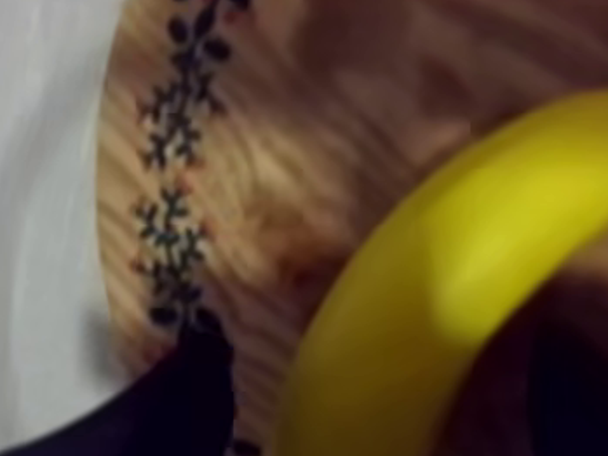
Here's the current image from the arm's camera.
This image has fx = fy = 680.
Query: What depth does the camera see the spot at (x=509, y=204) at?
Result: Somewhere near 11.4 centimeters.
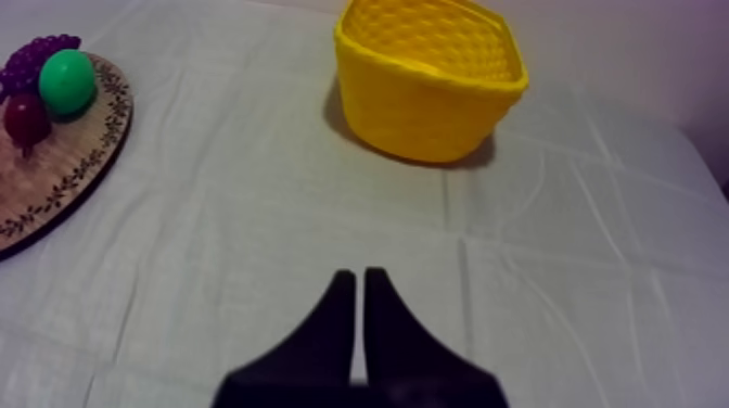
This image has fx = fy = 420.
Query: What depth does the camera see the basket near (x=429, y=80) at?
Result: Somewhere near 31.9 centimeters.
